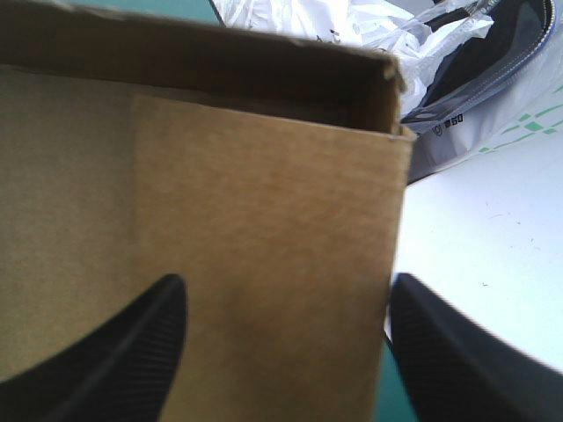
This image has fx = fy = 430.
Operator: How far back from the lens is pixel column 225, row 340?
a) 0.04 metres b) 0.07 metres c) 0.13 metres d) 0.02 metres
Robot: c
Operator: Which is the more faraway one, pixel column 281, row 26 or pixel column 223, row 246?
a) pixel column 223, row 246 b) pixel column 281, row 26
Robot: b
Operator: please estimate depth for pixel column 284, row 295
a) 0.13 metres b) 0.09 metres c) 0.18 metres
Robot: a
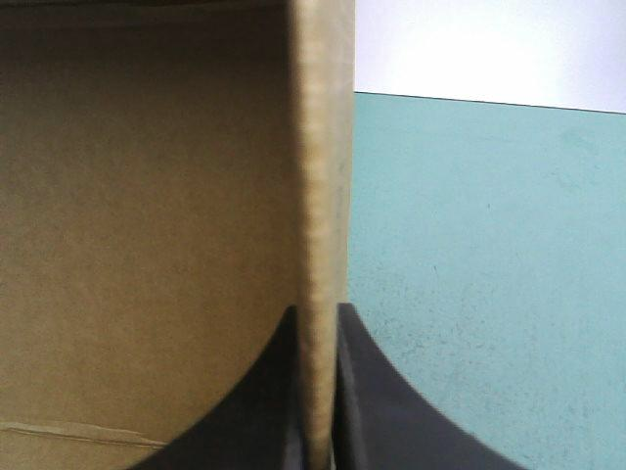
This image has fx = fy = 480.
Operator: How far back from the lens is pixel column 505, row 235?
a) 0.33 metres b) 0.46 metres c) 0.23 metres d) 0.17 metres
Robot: b
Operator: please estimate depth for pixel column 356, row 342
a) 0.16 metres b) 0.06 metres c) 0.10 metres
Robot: c
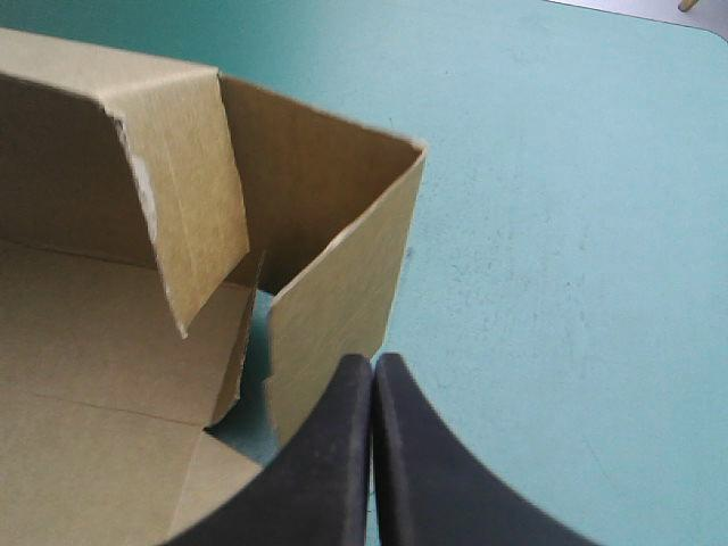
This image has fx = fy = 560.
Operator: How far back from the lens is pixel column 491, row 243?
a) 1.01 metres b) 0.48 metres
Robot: b
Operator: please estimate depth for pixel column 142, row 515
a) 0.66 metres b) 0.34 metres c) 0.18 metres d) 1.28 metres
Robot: b
